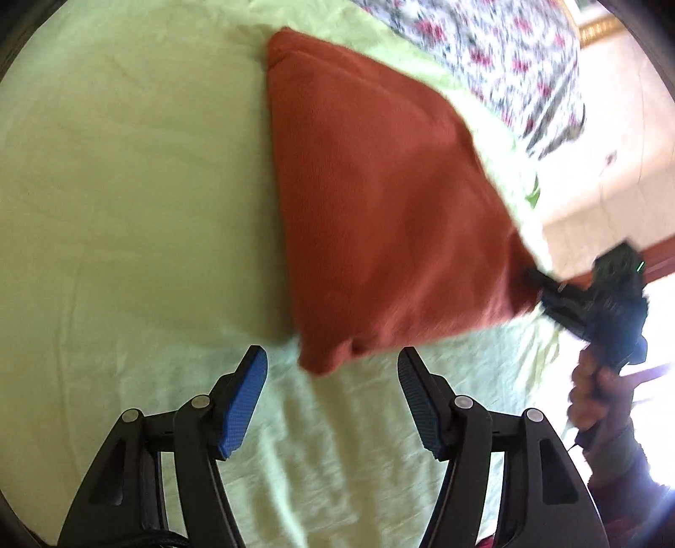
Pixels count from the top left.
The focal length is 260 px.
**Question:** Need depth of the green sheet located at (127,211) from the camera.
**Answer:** That's 0.105 m.

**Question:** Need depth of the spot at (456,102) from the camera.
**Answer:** That's 0.323 m.

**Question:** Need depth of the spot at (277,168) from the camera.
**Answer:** That's 0.154 m.

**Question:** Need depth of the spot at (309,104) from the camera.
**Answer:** That's 0.148 m.

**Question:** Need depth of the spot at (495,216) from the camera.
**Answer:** That's 0.211 m.

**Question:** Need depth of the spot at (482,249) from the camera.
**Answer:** That's 0.194 m.

